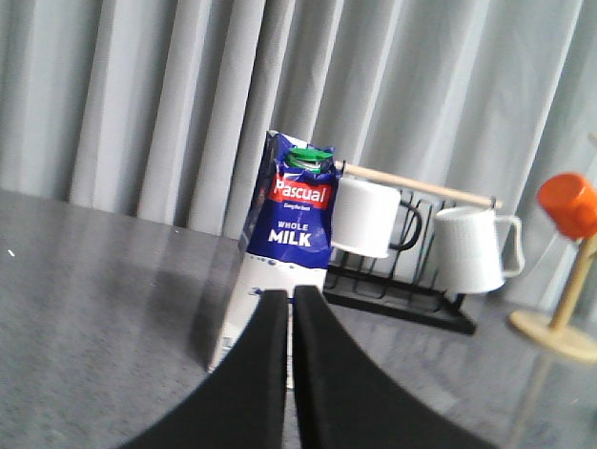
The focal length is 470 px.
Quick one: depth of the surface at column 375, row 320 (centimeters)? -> The camera is 60.5 cm from the surface at column 375, row 320.
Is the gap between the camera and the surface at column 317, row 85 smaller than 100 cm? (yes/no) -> yes
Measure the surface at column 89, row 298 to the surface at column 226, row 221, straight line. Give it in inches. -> Around 13.5 in, point to point.
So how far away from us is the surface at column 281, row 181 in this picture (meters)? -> The surface at column 281, row 181 sits about 0.352 m away.
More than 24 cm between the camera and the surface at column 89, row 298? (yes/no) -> yes
